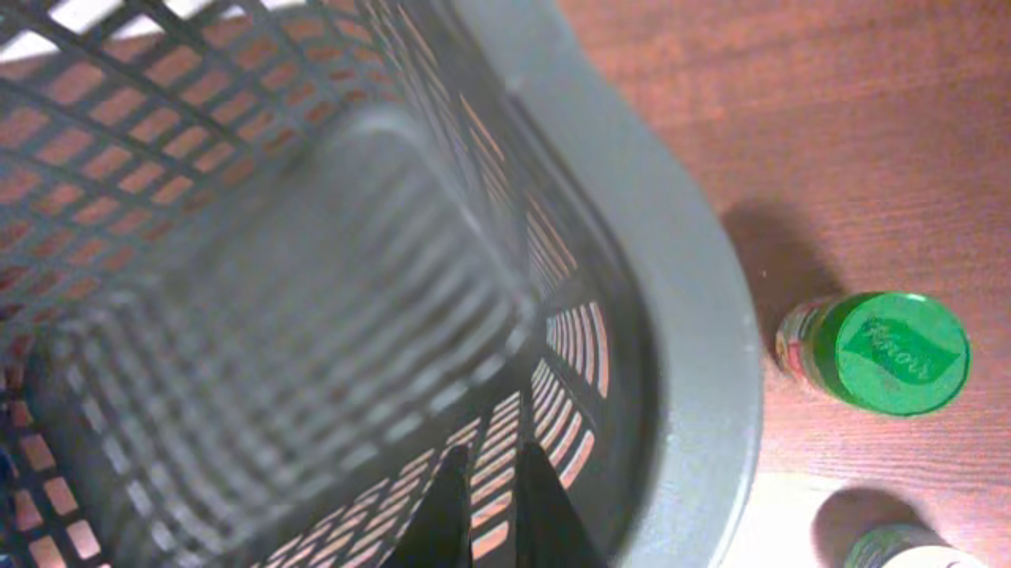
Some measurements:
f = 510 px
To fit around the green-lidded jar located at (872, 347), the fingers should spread 0.062 m.
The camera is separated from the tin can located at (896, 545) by 0.315 m.
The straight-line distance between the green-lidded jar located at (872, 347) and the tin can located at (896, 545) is 0.146 m.
